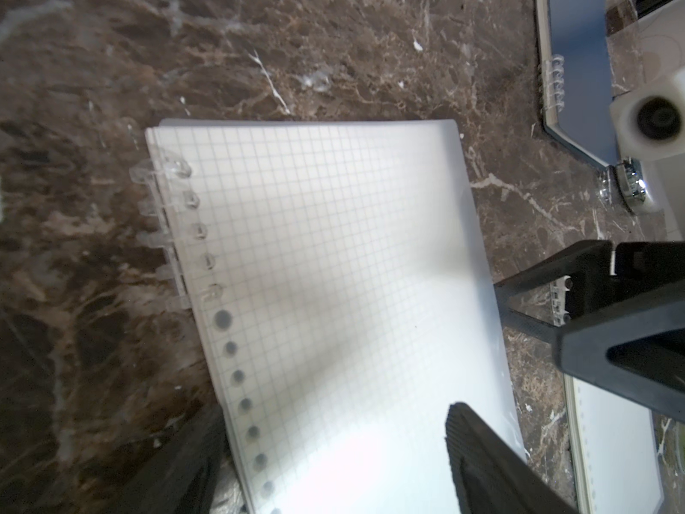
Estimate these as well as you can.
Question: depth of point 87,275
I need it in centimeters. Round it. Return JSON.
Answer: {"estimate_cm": 8}

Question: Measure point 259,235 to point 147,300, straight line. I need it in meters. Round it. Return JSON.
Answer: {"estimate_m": 0.04}

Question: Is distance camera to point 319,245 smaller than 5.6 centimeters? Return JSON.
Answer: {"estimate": false}

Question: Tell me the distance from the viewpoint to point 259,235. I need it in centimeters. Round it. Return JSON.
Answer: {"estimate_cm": 11}

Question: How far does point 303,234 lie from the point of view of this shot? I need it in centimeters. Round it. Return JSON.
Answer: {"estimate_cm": 12}

